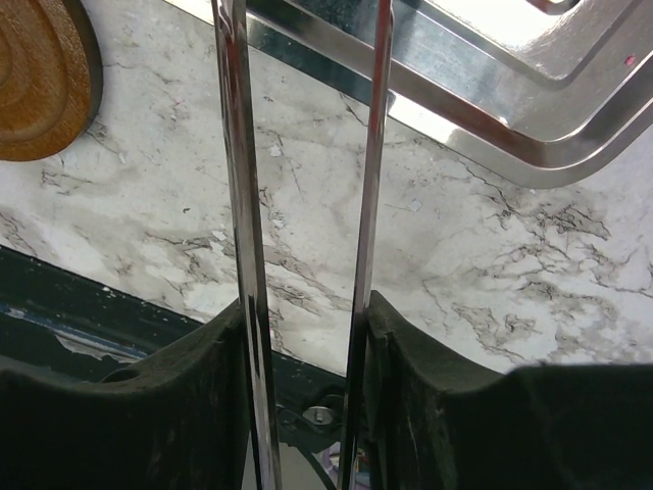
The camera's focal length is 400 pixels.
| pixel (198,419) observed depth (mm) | 68 |
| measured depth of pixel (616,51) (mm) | 172 |
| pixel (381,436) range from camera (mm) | 89 |
